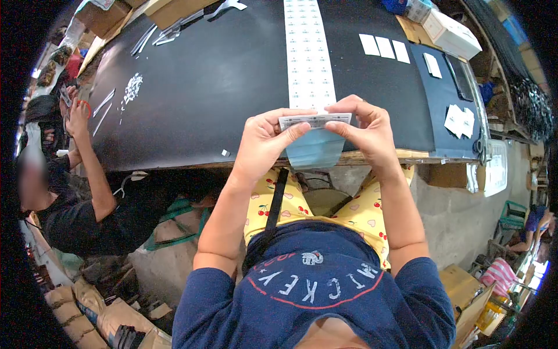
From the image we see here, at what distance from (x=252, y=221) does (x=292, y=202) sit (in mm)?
114

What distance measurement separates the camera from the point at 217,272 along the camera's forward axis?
23.9 cm

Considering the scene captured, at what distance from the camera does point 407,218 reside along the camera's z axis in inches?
9.87

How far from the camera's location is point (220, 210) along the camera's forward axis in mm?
259

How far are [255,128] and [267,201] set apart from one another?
0.828 ft

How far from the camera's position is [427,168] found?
3.305 ft

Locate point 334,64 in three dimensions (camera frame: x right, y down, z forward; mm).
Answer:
(101, -242, 337)

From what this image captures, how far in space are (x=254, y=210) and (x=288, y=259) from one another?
0.192m

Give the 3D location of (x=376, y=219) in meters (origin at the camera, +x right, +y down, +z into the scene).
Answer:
(0.218, 0.117, 0.398)

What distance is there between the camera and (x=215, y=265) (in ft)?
0.914

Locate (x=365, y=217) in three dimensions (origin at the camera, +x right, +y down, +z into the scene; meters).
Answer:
(0.190, 0.112, 0.409)

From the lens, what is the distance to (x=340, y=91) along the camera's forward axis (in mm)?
337

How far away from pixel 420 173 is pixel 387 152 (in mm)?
1143

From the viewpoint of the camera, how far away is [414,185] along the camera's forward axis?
3.499 ft

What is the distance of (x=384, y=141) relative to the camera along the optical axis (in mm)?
214

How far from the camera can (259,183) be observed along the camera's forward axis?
46.5cm

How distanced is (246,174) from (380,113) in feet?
0.654
